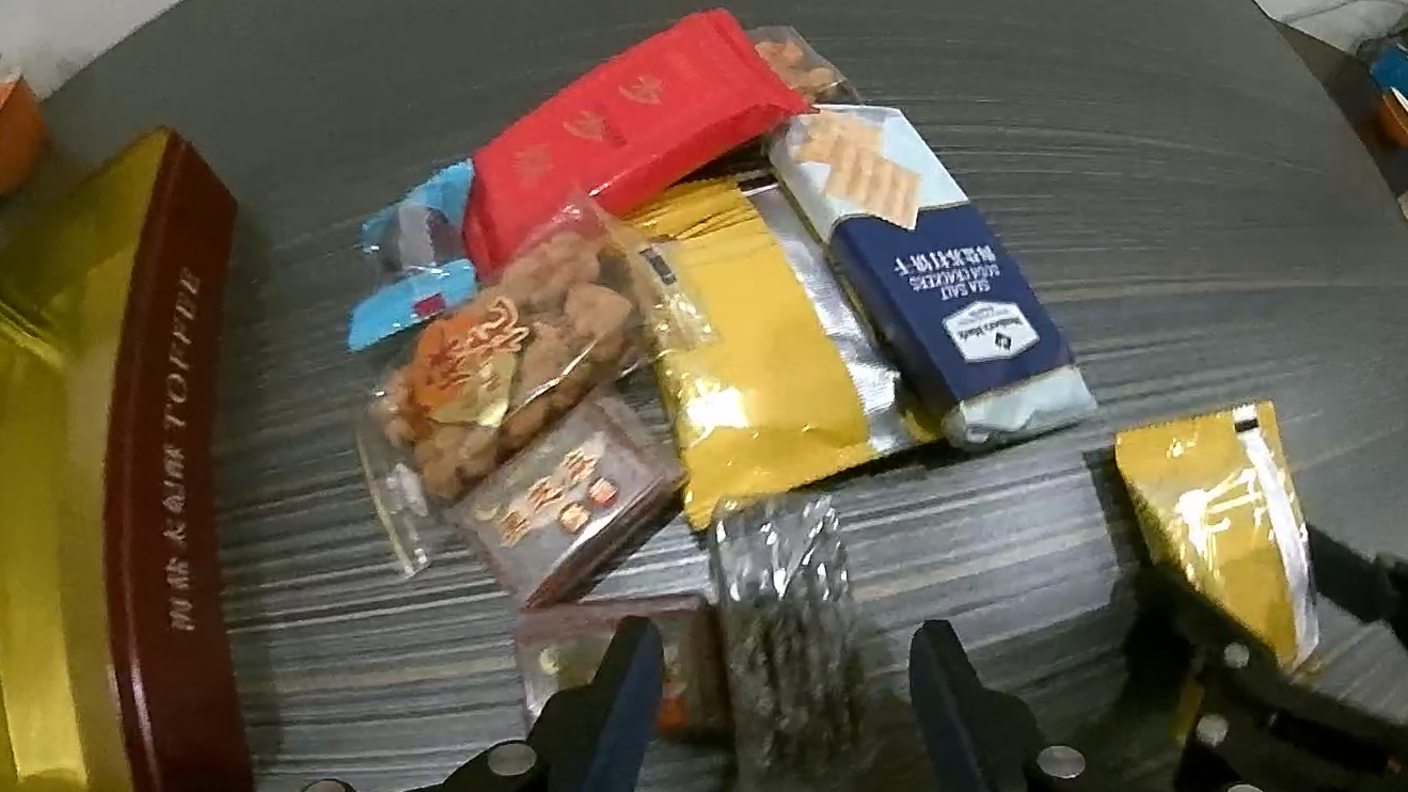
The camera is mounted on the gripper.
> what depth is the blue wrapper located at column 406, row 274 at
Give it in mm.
173
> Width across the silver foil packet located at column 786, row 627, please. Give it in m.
0.031
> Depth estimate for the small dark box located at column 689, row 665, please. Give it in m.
0.149
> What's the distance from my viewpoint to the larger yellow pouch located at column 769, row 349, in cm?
18.3
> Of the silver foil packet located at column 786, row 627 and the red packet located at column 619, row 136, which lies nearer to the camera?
silver foil packet
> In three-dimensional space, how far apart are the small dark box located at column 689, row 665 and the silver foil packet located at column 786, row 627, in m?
0.025
